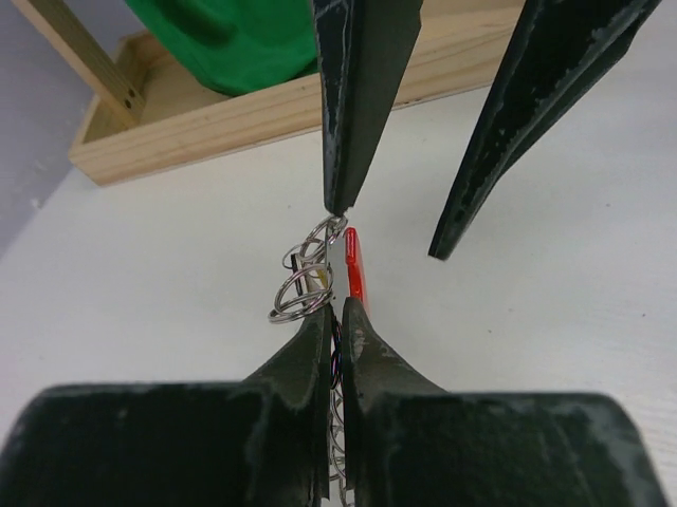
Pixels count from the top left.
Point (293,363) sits 87 millimetres from the camera.
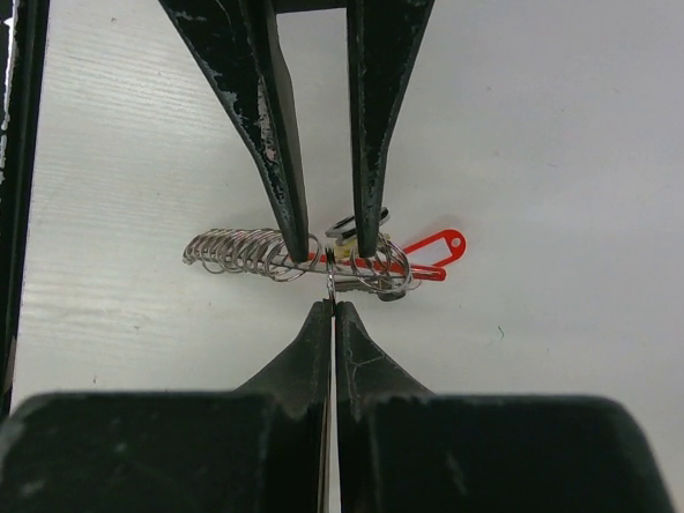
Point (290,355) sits 99 millimetres from the camera.
